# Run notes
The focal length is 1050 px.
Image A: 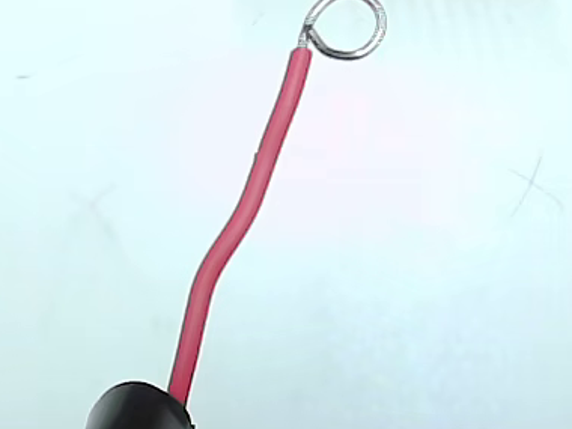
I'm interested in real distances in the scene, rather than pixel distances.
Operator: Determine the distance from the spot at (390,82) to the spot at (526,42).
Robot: Around 4.1 cm.
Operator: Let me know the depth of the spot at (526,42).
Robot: Around 27.5 cm.
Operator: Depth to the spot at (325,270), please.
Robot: Around 24.6 cm.
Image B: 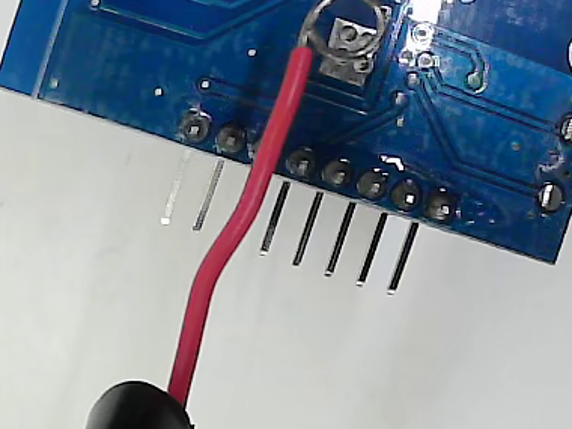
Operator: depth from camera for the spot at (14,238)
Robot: Around 22.9 cm.
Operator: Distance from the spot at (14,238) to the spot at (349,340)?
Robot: Around 8.0 cm.
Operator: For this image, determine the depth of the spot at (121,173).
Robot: Around 22.9 cm.
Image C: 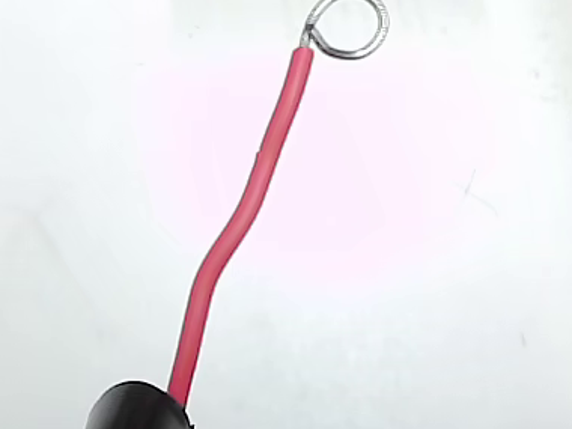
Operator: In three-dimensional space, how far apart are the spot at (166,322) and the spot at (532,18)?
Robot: Around 13.7 cm.
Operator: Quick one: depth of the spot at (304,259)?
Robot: Around 25.1 cm.
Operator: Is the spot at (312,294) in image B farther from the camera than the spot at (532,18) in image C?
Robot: No.
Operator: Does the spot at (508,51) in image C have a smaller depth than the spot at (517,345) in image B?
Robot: No.
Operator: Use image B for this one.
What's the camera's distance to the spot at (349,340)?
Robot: Around 23.6 cm.
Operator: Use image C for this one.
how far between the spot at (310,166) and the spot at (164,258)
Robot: Around 4.4 cm.
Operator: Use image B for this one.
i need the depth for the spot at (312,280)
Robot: Around 23.4 cm.
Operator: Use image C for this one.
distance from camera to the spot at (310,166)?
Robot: Around 26.2 cm.
